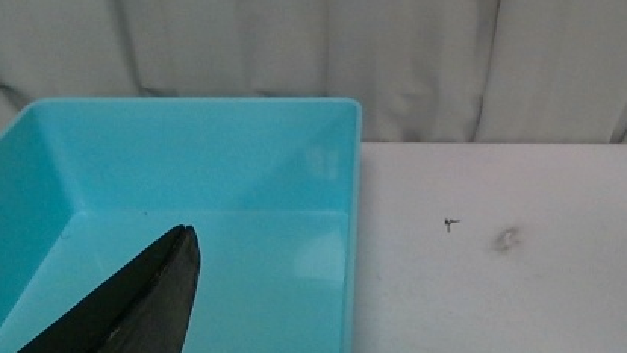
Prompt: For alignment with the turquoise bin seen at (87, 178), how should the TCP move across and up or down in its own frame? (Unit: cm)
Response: 23.6 centimetres to the left / 21.7 centimetres down

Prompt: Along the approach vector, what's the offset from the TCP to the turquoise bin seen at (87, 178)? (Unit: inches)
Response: Around 11.9 inches

